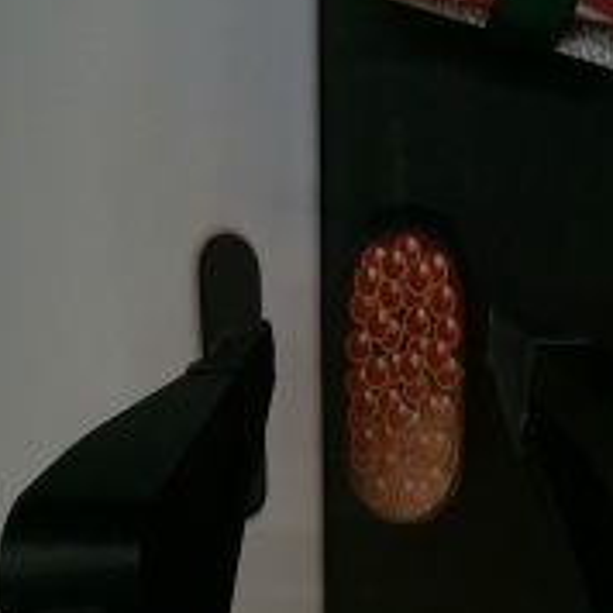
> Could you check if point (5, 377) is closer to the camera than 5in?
No.
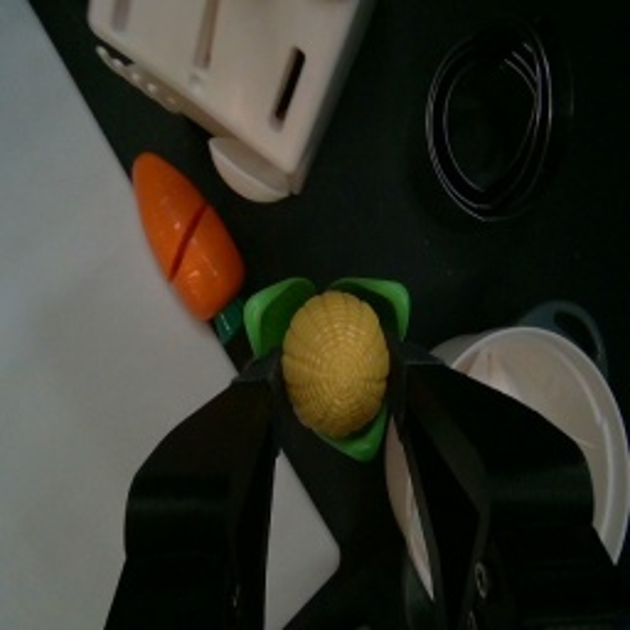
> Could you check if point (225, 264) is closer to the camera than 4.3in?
No.
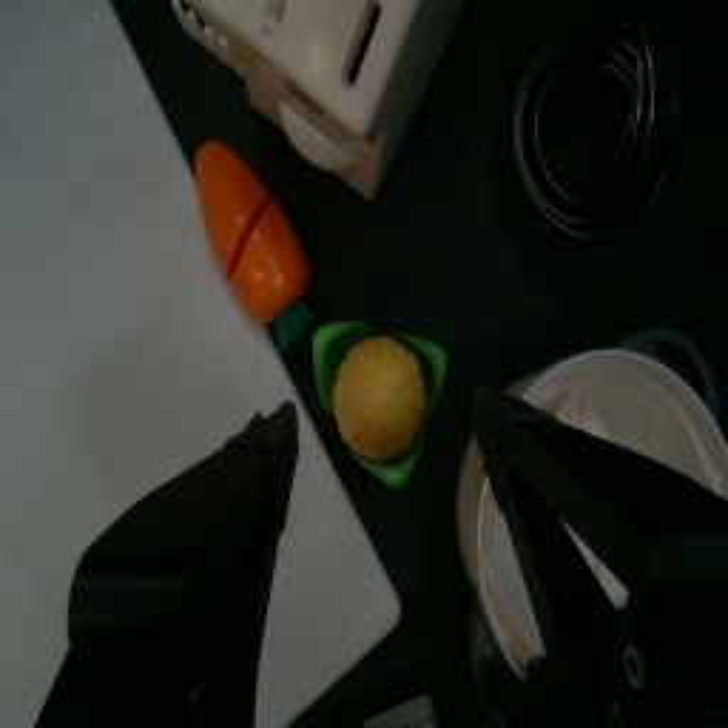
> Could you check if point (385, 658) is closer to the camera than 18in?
Yes.
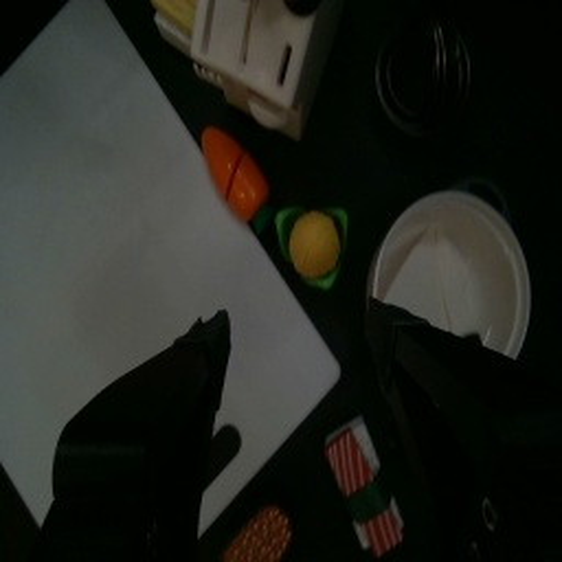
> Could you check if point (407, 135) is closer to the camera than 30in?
Yes.
